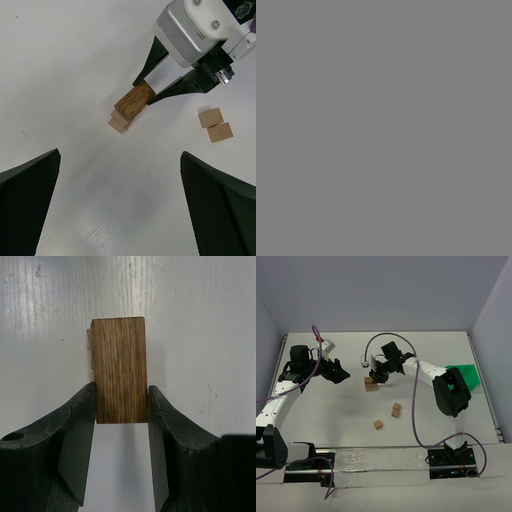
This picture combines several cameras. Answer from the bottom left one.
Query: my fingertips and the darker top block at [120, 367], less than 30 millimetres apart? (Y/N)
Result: Y
